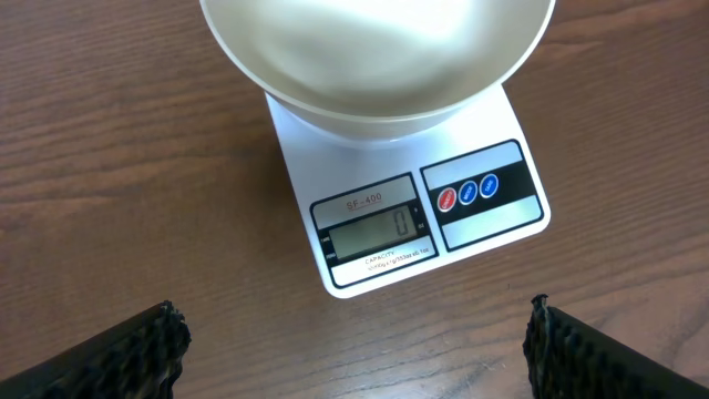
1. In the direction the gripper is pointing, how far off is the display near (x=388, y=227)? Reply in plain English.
It's 12.3 centimetres.
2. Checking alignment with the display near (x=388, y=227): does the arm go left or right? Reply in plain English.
Right, I think.
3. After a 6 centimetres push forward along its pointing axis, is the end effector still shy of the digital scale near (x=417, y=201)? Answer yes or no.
Yes.
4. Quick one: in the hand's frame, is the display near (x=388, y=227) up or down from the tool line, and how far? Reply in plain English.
The TCP, moving up or down in gripper coordinates to center on the display near (x=388, y=227), needs to go 4.2 centimetres down.
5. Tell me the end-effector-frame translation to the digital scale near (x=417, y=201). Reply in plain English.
Go 3.8 centimetres to the right, 2.8 centimetres down and 13.2 centimetres forward.
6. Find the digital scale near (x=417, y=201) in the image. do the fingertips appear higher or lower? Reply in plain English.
In the image, the fingertips appear lower than the digital scale near (x=417, y=201).
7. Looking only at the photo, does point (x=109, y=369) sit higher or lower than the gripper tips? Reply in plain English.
In the photo, point (x=109, y=369) appears lower than the gripper tips.
